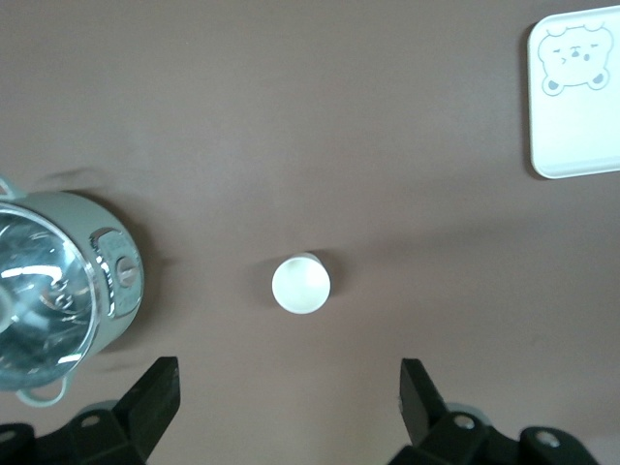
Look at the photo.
The camera sees the point at [57, 215] at a depth of 18.2 inches.
The distance from the camera to the point at [131, 392] is 4.8 inches.
Seen from the camera, the point at [594, 144] lies at a depth of 21.3 inches.
